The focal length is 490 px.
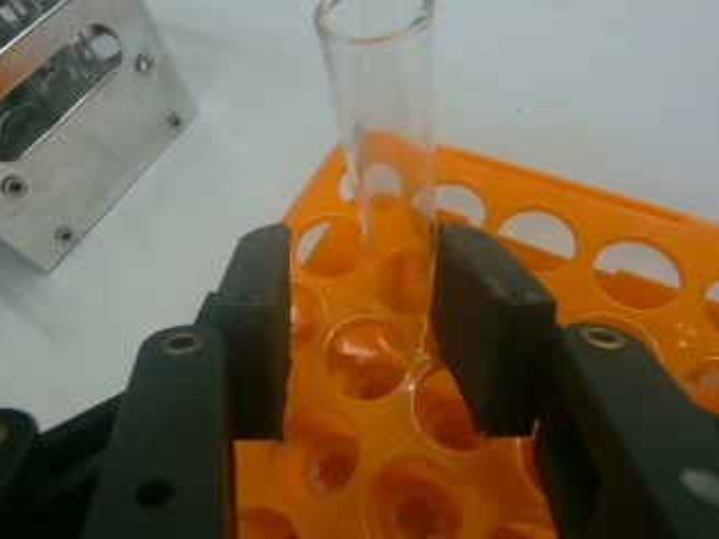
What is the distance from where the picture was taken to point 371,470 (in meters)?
0.097

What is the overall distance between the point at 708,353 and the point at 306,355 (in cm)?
8.2

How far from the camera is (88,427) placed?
6.4 centimetres

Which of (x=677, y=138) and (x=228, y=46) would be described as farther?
(x=228, y=46)

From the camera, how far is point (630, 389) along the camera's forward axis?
6.2 cm

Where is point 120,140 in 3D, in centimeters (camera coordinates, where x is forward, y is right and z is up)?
(19.7, -10.0, 5.4)

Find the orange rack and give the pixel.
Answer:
(639, 281)

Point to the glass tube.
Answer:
[380, 113]

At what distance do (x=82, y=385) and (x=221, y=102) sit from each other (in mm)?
142

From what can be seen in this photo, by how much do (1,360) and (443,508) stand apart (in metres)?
0.171

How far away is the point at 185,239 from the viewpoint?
7.60 inches

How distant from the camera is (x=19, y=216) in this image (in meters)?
0.173

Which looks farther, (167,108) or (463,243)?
(167,108)

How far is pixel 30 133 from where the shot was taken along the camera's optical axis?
0.542 ft

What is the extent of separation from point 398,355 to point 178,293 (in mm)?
105

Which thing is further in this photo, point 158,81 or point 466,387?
point 158,81

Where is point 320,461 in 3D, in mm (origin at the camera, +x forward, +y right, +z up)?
(101, -8, -40)

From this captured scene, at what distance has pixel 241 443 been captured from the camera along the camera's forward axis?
102mm

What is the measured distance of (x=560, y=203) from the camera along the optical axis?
4.84 inches
